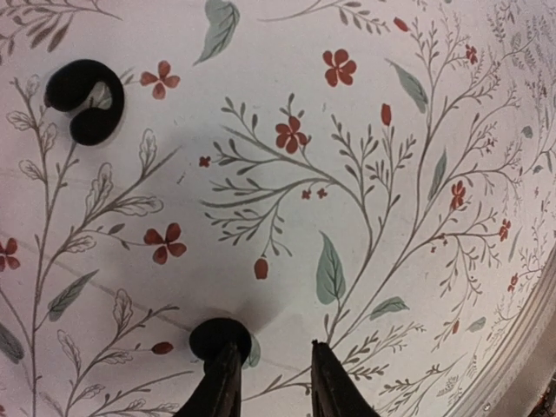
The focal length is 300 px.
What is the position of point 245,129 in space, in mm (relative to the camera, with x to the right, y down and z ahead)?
(-10, -25, 99)

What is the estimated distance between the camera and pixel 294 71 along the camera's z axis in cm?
10.2

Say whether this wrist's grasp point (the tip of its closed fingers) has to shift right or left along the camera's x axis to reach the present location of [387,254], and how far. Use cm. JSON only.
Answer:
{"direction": "right", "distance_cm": 5.1}

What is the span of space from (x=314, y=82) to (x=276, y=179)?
3.9 cm

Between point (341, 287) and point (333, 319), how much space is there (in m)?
0.015

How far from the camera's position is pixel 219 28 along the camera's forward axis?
9.0cm

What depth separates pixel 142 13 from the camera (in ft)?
0.263

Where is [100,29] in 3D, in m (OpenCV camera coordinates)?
(-0.059, -0.059, 0.076)

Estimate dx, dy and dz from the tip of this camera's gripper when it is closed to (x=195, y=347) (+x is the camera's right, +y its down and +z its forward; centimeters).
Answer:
(-3.0, 0.1, 0.6)

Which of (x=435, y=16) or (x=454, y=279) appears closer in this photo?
(x=435, y=16)

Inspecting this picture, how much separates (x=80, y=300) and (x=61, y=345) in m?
0.024

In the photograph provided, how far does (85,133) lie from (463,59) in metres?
0.187

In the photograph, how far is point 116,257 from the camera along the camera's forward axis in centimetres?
8.9

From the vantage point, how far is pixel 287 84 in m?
0.101

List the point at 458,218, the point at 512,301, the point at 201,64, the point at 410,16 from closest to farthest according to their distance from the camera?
the point at 201,64, the point at 410,16, the point at 458,218, the point at 512,301

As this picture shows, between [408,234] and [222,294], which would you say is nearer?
[222,294]

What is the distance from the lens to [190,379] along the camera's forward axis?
103 millimetres

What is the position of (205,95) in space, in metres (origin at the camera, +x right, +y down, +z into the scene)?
(-0.023, -0.036, 0.092)

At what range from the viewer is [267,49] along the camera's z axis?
0.318ft

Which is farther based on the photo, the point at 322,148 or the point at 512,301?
the point at 512,301

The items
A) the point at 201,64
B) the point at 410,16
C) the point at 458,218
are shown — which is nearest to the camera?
the point at 201,64

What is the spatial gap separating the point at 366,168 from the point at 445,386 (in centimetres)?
18.9

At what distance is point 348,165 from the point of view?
0.114 meters

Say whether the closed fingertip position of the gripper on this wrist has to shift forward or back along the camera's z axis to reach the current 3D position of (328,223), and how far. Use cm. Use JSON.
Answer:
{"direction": "forward", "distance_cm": 2.1}

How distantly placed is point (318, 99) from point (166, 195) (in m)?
0.065

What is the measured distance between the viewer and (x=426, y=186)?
0.431 ft

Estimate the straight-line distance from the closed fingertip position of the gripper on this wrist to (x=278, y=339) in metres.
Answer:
0.021
